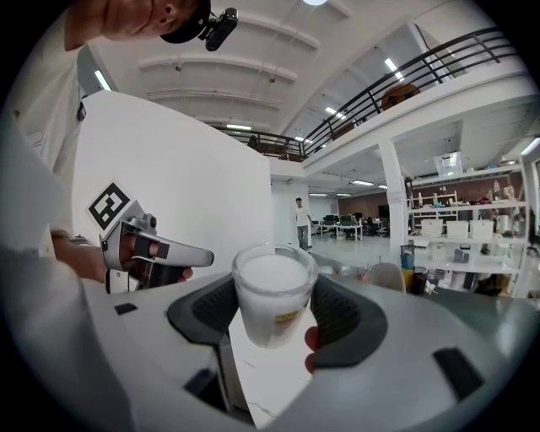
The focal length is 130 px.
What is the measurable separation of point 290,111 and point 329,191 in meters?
4.039

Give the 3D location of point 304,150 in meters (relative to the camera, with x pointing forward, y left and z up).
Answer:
(3.914, -1.070, 2.052)

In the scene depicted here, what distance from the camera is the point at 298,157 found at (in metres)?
4.025

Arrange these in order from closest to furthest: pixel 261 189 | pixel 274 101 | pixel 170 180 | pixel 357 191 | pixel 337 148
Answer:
pixel 170 180 < pixel 261 189 < pixel 337 148 < pixel 274 101 < pixel 357 191

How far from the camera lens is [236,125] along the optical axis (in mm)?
5577

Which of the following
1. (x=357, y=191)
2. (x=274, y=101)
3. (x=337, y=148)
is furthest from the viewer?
(x=357, y=191)

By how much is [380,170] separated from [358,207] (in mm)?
3008

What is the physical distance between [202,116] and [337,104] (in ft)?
20.828

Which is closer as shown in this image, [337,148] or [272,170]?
[337,148]

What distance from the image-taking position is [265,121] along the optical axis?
19.112 feet

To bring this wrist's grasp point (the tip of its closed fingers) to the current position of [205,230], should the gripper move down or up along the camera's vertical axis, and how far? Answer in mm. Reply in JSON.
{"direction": "down", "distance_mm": 141}

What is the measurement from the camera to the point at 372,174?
3787 millimetres

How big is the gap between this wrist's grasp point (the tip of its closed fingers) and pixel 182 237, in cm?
138.3

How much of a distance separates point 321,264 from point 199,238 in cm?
270.6

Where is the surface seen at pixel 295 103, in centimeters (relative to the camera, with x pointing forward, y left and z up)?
(385.5, -89.1, 407.2)

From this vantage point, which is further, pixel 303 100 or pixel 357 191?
pixel 357 191

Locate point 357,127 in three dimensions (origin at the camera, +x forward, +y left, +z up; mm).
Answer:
(1878, -1615, 1602)

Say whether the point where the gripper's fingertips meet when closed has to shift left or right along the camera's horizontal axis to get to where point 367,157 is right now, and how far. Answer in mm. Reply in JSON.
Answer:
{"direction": "right", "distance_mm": 2473}

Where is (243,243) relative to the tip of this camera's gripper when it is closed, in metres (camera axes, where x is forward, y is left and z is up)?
(1.339, 0.324, -0.307)

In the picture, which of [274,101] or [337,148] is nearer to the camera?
[337,148]

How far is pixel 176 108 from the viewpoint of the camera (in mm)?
3999

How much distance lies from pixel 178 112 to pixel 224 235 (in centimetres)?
176.2

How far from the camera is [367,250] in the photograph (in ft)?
11.658

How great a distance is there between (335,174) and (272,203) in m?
2.528

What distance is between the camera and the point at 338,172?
3980 mm

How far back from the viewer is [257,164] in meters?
1.646

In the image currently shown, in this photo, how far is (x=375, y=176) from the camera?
13.061ft
